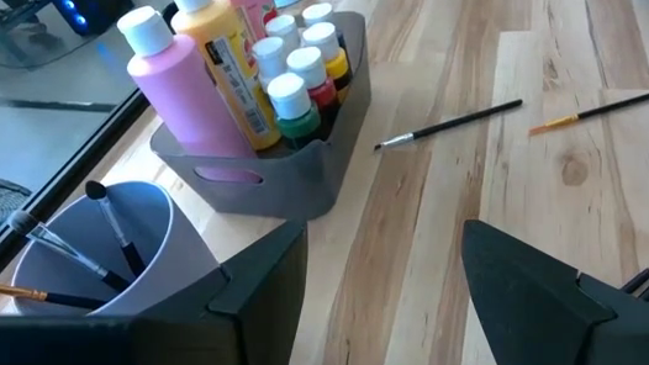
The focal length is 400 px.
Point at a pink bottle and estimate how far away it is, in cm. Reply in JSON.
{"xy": [165, 67], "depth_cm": 26.1}
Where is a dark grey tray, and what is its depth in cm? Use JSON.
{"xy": [294, 195], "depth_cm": 30.1}
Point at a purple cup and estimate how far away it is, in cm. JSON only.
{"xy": [83, 231], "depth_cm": 20.5}
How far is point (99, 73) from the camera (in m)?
2.655
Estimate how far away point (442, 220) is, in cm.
30.0
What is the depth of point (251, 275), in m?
0.071
